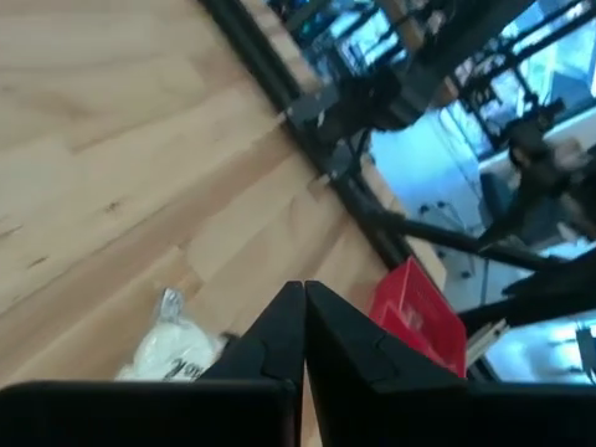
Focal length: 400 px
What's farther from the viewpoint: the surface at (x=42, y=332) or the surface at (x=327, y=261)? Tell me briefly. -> It would be the surface at (x=327, y=261).
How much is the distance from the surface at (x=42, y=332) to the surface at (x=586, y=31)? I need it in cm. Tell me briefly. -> ~389.6 centimeters
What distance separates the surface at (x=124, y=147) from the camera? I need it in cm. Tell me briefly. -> Looks like 35.8 centimeters.
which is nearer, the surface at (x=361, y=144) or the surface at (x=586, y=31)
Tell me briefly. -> The surface at (x=361, y=144) is nearer.
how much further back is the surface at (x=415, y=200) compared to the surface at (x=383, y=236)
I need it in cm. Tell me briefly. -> 244.5 centimeters.
